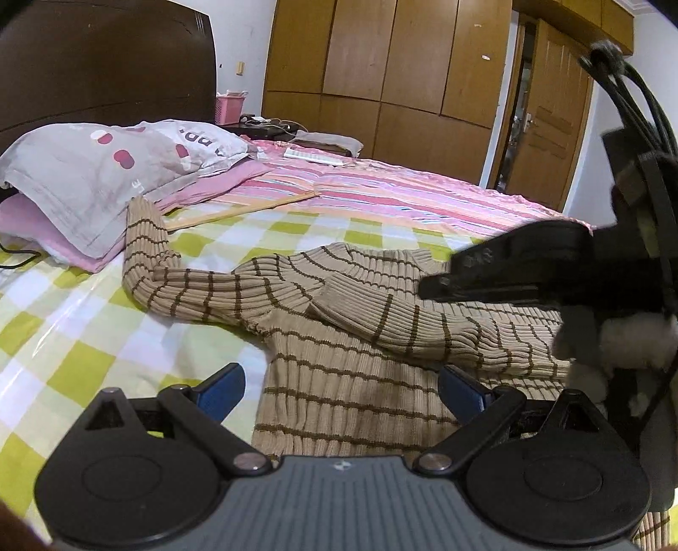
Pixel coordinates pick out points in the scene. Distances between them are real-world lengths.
- What distance is there between the point at (477, 424) and the point at (584, 309)? Use a full sentence.
- Going straight from the point at (477, 424) to the point at (584, 309) covers 109 mm.
- Has the point at (472, 166) got more than 4600 mm of space between it and the camera?
- No.
- Depth of the point at (516, 155) from the viewer? Use a full sentence.
- The point at (516, 155) is at a depth of 2239 mm.
